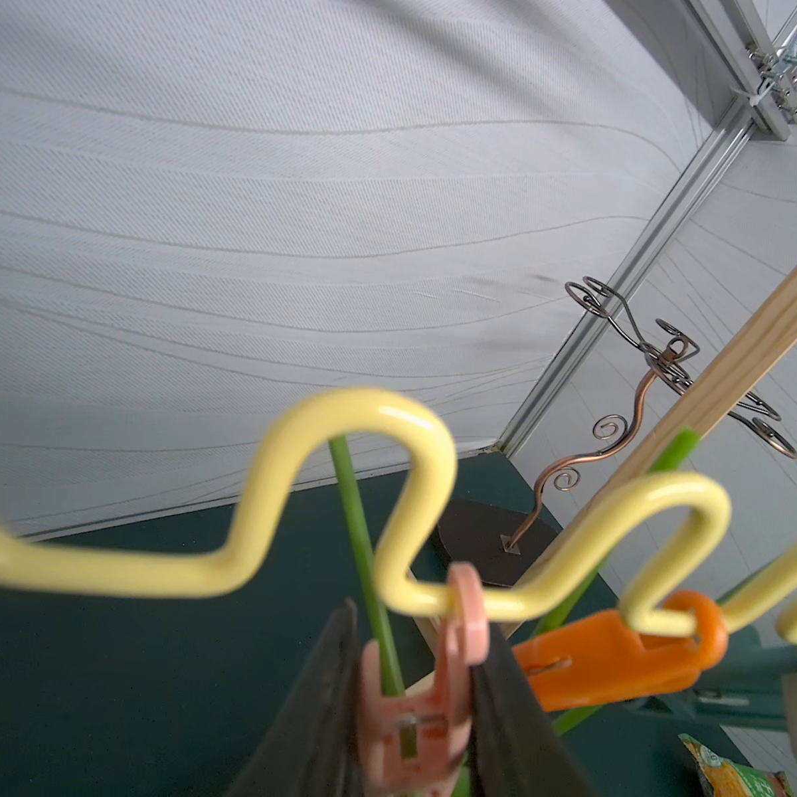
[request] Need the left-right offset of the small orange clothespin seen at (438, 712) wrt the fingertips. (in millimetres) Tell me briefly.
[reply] About 4 mm to the right, I think.
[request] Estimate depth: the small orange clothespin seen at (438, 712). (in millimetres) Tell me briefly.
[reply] The camera is 81 mm from the small orange clothespin seen at (438, 712).
